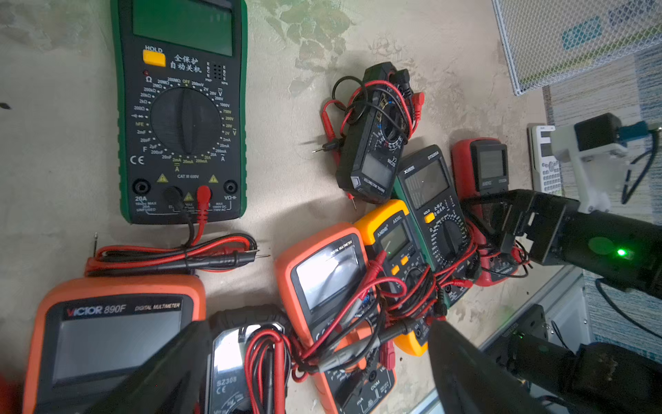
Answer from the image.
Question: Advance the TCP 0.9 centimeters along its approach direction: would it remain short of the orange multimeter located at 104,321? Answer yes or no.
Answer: yes

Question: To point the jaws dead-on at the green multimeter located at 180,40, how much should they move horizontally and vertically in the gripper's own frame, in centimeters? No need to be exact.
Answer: 10 centimeters left, 11 centimeters up

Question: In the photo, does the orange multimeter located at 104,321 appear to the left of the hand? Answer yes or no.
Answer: yes

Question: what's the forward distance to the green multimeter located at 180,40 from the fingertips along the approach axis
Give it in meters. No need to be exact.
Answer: 0.13 meters

